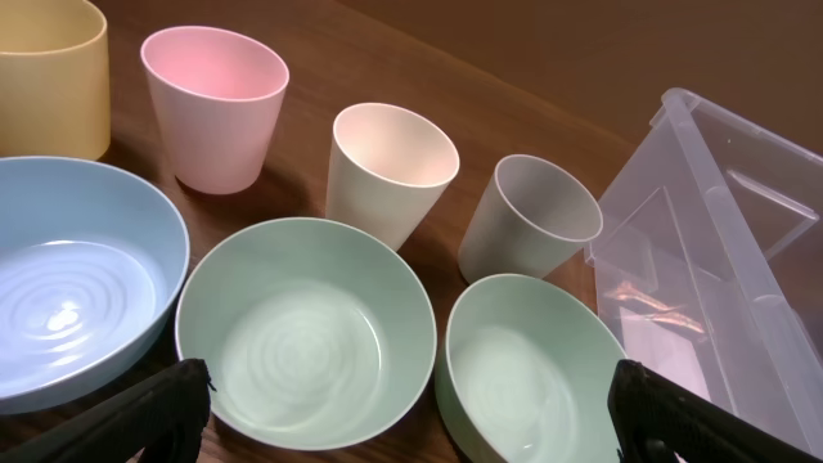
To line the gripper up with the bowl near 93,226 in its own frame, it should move 17.1 cm to the left and 2.3 cm down.
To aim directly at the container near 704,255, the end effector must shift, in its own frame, down.
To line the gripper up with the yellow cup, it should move 18.6 cm to the left and 3.6 cm up.
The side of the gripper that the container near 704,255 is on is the right.
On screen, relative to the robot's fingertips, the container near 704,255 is higher.
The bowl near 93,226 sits 21.6 cm from the gripper's fingertips.
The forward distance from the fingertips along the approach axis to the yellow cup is 15.1 cm.
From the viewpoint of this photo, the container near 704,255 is 23.4 cm away.
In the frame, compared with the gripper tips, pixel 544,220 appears higher.
